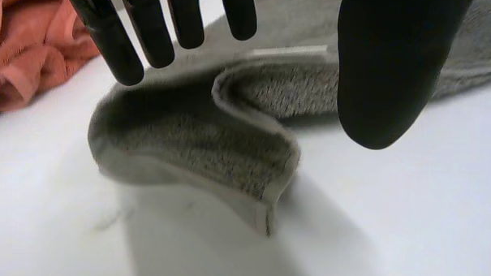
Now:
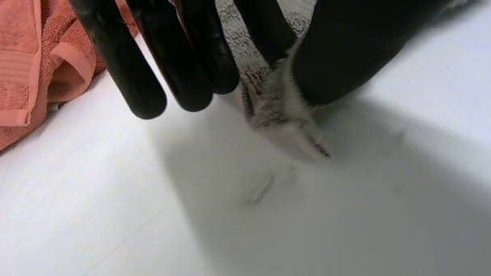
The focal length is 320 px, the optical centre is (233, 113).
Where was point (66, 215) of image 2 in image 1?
out of view
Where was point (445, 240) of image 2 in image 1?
[177, 266]
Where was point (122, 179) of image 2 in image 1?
[27, 194]
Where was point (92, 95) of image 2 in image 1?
[29, 111]
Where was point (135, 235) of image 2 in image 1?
[22, 238]
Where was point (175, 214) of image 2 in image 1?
[53, 227]
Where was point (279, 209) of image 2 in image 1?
[113, 236]
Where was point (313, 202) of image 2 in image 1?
[132, 235]
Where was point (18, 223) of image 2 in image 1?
out of view
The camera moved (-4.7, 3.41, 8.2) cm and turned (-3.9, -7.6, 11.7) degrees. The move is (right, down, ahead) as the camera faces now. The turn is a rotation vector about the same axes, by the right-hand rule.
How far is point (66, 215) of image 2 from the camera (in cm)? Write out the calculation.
Match in image 1: out of view, so can't triangulate
Depth ≈ 18.9 cm
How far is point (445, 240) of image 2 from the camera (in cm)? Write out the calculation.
Match in image 1: (177, 266)
Lens distortion: small
Without the rotation = (177, 266) rotated by (3.9, 7.6, -11.7) degrees = (249, 243)
Shift in x = 249 - 445 = -196 px
Pixels from centre = 249 - 233 = 16 px
Depth = (focal length * move right - pixels from centre * move ahead) / shift = (320 * (-4.7) - 16 * 8.2) / (-196) = (-1504 - 131.2) / (-196) = -1635.2 / (-196) = 8.3 cm
